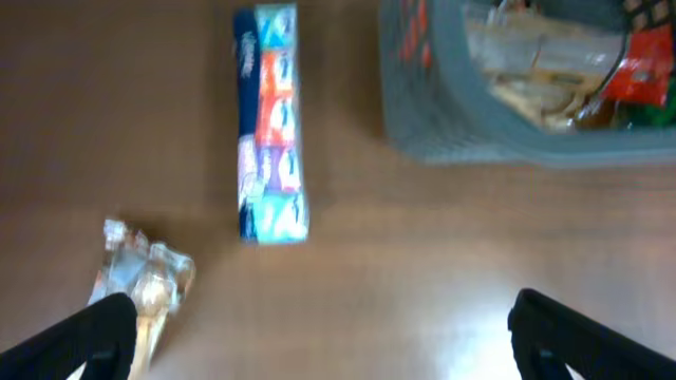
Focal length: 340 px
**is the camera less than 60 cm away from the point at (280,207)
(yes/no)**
Yes.

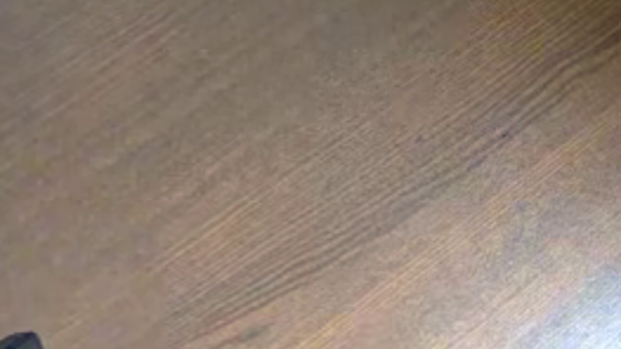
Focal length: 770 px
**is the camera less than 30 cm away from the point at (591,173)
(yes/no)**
No.

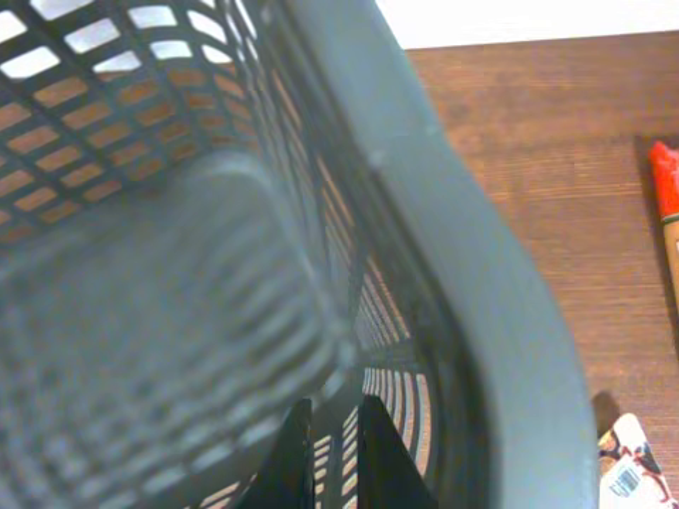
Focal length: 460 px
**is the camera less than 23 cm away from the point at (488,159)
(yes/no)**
No.

